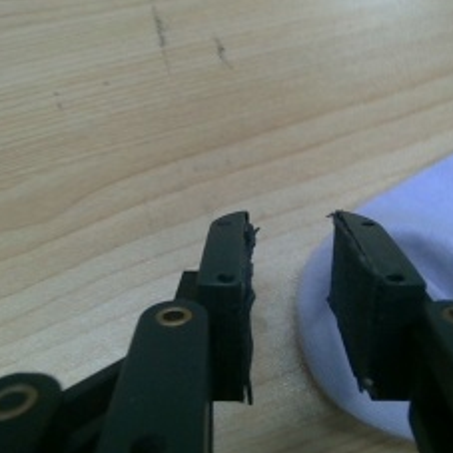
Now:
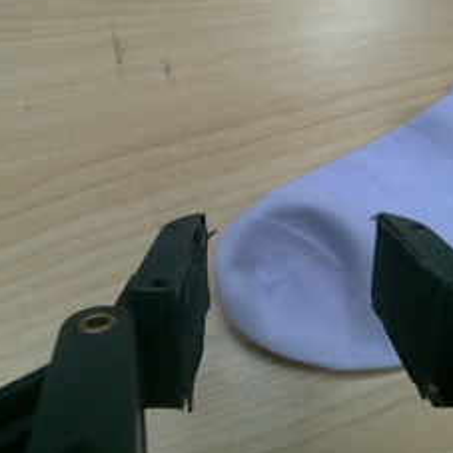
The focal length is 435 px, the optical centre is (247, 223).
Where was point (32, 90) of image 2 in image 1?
[64, 84]
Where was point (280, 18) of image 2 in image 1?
out of view
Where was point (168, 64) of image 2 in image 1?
[221, 43]
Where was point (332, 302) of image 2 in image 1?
hidden
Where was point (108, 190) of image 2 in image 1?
[158, 208]
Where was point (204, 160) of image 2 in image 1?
[271, 166]
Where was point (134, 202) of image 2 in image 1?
[189, 222]
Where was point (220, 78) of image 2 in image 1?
[285, 58]
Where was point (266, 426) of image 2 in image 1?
out of view
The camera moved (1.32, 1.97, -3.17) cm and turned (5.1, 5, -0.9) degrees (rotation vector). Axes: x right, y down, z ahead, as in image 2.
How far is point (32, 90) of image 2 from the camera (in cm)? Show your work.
In image 1: (64, 84)
Lens distortion: small
With the camera's turn undone = (64, 84) rotated by (-5.1, -5, 0.9) degrees = (25, 118)
Shift in y = 118 - 90 = 28 px
Pixels from centre = 118 - 223 = -105 px
Depth = (focal length * move down - pixels from centre * move ahead) / shift = (435 * 1.97 - (-105) * (-3.17)) / 28 = (856.95 - 332.85) / 28 = 524.1 / 28 = 18.7 cm
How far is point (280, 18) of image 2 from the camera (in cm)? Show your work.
In image 1: out of view, so can't triangulate
Estimated depth: about 22.1 cm
